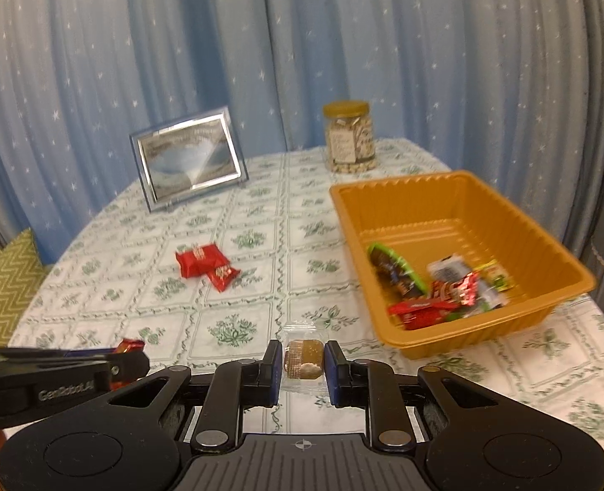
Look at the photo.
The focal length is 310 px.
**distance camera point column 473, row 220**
385mm

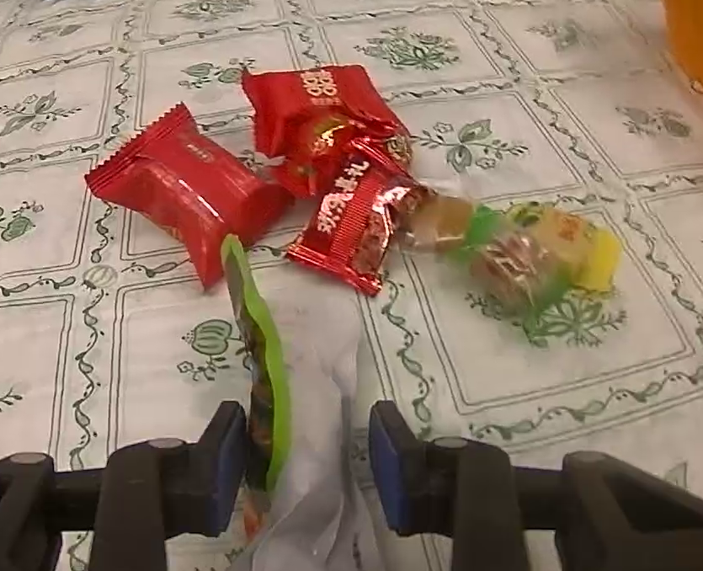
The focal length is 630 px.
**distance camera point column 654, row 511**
81mm

